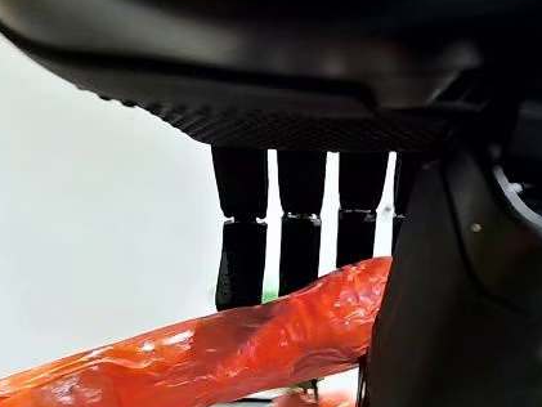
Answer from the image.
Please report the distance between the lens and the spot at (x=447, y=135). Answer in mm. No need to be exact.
63 millimetres
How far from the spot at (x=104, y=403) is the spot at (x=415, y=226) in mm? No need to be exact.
82 millimetres
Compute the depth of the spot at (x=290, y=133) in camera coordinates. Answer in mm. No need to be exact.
78 millimetres
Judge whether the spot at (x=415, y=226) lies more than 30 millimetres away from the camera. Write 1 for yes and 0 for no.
1
